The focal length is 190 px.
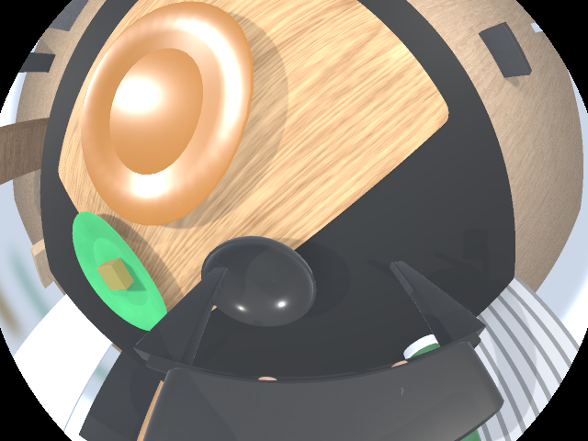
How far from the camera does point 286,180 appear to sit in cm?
18.6

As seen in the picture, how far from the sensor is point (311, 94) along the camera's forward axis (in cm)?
15.3

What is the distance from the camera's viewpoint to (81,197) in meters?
0.19

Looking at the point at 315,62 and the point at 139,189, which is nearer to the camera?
the point at 315,62

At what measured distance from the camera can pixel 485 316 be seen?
27.0 cm

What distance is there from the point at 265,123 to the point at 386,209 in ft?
0.50

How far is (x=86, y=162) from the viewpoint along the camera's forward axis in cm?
15.1

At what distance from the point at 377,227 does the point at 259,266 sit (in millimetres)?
142

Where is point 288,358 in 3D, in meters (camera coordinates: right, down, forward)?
(-0.012, 0.272, 0.316)

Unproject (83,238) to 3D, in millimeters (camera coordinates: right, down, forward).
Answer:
(-401, 34, 212)

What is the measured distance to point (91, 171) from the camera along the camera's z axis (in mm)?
157

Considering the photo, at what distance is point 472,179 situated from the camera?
0.575ft

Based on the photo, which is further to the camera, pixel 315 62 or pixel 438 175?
pixel 438 175

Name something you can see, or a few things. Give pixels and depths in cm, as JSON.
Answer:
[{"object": "box", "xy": [115, 274], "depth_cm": 21.2}, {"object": "bowl", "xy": [262, 281], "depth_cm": 22.9}, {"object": "plate", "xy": [167, 111], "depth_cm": 15.3}]

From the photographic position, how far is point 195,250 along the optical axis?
22.0cm

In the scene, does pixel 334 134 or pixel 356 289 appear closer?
pixel 334 134

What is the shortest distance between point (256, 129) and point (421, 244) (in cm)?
23.5

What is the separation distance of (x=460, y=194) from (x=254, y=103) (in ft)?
0.86
